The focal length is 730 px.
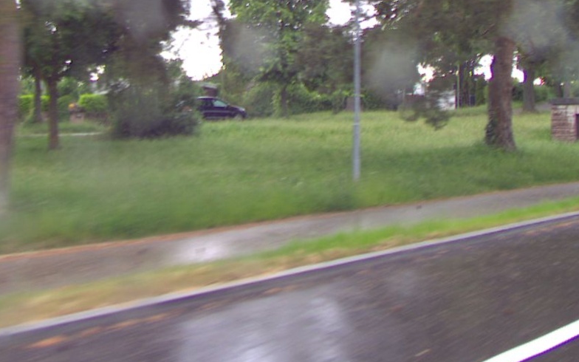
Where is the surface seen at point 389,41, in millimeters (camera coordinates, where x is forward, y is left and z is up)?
(14442, -1908, 2608)

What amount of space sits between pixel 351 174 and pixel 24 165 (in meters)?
8.15

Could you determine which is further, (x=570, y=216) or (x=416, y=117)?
(x=416, y=117)

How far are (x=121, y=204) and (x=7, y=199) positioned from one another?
1.60m

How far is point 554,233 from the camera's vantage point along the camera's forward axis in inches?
355

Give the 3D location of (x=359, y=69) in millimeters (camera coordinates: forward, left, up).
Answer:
(15622, -1436, 2256)

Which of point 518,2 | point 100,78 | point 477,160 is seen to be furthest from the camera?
point 100,78

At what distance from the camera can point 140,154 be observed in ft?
61.6

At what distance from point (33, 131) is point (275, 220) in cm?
1662

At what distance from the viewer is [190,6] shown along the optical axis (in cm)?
1151

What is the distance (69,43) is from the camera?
63.3 feet

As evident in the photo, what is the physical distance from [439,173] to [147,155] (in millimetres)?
7027

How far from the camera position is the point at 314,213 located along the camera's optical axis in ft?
35.6

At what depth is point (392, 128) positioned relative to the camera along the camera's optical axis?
1164 inches

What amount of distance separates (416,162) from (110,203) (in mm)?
8666

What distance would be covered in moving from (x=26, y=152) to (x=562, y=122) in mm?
19100

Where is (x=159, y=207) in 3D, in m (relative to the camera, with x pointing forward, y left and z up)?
(9.20, 1.65, -0.32)

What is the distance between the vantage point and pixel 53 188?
1171cm

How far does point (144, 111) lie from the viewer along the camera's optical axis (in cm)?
2548

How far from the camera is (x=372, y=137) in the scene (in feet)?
82.1

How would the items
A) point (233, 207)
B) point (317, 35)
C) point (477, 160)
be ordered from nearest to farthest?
1. point (233, 207)
2. point (477, 160)
3. point (317, 35)

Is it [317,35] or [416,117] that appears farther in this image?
[317,35]

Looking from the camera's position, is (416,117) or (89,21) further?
(89,21)
